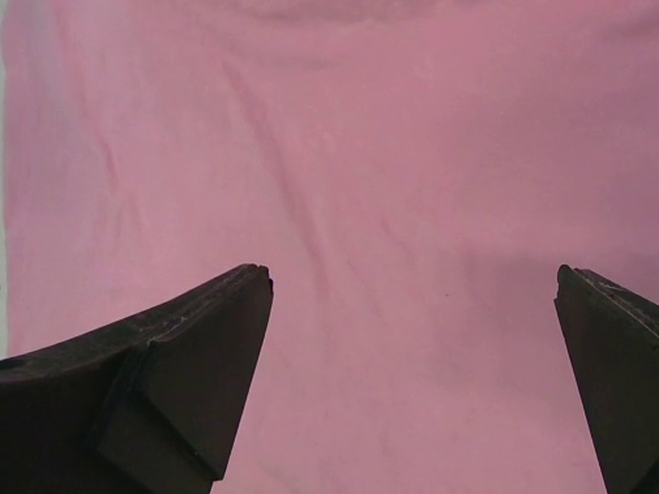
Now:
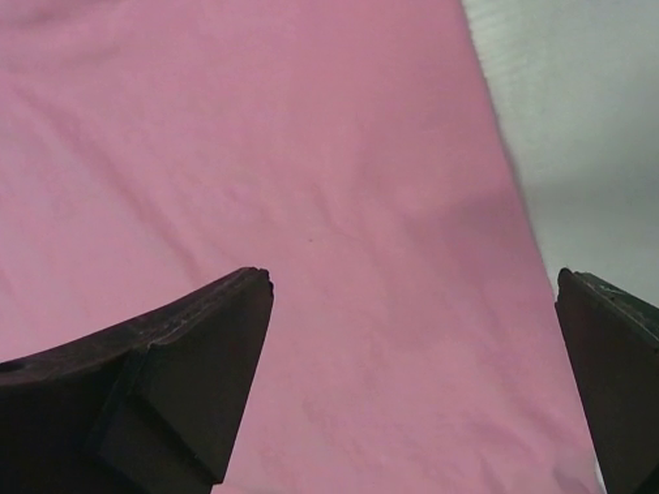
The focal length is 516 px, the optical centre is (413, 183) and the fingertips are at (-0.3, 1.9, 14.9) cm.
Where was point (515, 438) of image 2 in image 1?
out of view
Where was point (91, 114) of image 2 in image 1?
[281, 109]
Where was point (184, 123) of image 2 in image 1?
[365, 147]
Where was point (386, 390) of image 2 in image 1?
[467, 449]
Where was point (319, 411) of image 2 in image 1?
[393, 446]
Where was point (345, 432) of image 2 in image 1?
[412, 473]
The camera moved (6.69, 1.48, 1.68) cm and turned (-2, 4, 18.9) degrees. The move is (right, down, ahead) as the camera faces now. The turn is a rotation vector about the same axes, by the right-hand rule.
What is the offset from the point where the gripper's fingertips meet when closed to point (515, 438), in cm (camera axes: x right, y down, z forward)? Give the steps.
Same point in image 1: out of view, so can't triangulate
Estimated depth ≈ 24.5 cm
Right of the camera ≈ 4.9 cm
Down from the camera ≈ 12.3 cm
Offset = (right, down, depth) - fingertips = (4.9, 12.3, 24.5) - (-0.3, 1.9, 14.9) = (5.2, 10.4, 9.6) cm
Between the fingers? no
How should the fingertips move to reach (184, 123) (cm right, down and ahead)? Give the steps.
Same point in image 1: (365, 147)
Lens distortion: small
With the camera's turn undone = (365, 147) rotated by (2, -4, -18.9) degrees = (317, 152)
Disparity in x = 317 - 184 = 133 px
Pixels from centre = 317 - 413 = -96 px
Depth = (focal length × move right - pixels from centre × move ahead) / disparity = (516 × 6.69 - (-96) × 1.68) / 133 = (3452.04 - (-161.28)) / 133 = 3613.32 / 133 = 27.2 cm
Right of the camera = (x - centre x) × depth / focal length = (184 - 413) × 27.2 / 516 = -12.1 cm
Down from the camera = (y - centre y) × depth / focal length = (123 - 183) × 27.2 / 516 = -3.2 cm
Offset = (right, down, depth) - fingertips = (-12.1, -3.2, 27.2) - (-0.3, 1.9, 14.9) = (-11.8, -5.1, 12.3) cm
Between the fingers? no
